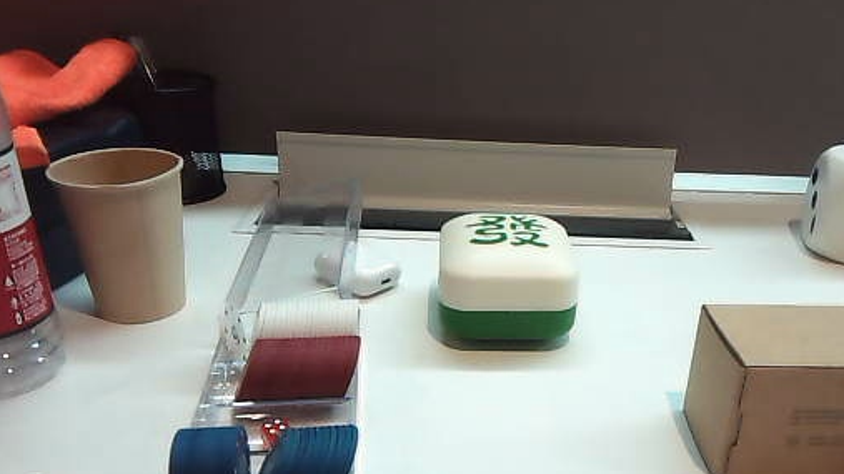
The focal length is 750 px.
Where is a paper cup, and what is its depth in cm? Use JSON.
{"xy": [120, 193], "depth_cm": 43.2}
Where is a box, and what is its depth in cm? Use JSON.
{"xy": [819, 395], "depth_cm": 34.8}
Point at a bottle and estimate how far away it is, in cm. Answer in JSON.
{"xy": [15, 336], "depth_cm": 39.2}
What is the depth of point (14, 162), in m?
0.371
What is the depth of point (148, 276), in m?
0.468
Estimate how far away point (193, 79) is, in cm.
67.6
